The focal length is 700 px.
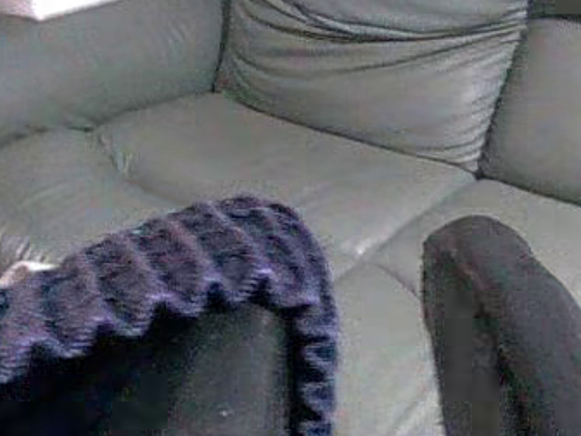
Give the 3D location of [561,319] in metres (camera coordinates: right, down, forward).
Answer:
(0.028, 0.010, 0.070)

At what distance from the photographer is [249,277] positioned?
76 mm

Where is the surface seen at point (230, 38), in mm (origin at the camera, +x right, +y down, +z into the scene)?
(-98, -295, 1141)

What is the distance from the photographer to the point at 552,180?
869 millimetres

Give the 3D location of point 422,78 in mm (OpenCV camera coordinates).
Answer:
(183, -193, 955)

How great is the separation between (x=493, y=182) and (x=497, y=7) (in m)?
0.239

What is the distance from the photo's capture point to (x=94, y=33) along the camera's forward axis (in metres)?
1.040

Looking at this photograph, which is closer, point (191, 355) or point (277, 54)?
point (191, 355)

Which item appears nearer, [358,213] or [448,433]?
[448,433]

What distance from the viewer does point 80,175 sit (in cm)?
89.7

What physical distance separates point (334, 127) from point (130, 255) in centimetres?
95.1

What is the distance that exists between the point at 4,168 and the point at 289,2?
0.467m

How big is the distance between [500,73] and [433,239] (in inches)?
35.65

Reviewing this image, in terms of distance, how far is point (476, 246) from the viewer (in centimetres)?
8.9

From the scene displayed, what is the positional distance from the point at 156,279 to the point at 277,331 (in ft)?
0.046

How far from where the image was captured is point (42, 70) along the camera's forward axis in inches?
38.54

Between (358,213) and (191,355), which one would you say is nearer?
(191,355)

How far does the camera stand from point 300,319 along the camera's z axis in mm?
77

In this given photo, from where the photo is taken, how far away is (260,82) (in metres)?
1.081

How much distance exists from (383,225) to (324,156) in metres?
0.181

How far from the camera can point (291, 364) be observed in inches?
3.09
